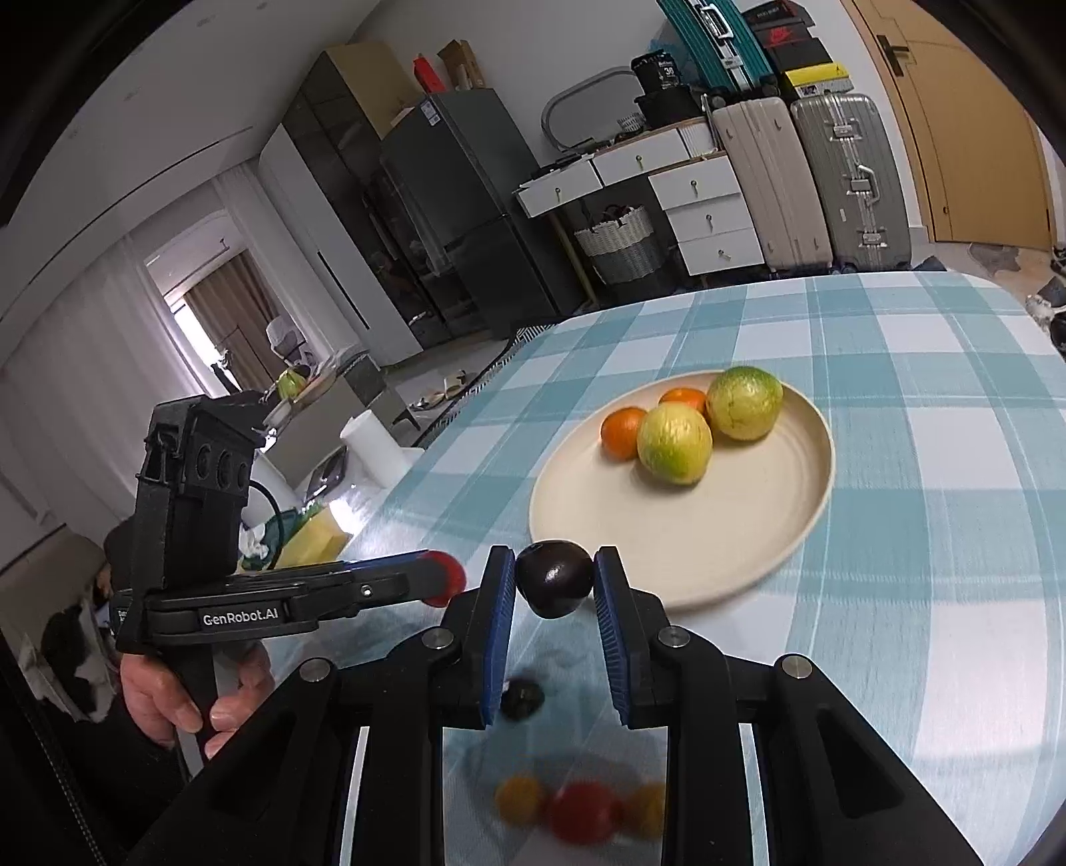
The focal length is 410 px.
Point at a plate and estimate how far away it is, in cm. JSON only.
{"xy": [693, 545], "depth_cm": 22.2}
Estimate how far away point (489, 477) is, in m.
0.388
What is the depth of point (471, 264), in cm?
207.8
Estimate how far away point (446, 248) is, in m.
2.067
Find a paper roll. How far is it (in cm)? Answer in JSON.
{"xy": [368, 440], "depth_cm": 65.7}
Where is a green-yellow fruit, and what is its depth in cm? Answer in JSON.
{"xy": [675, 434], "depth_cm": 23.5}
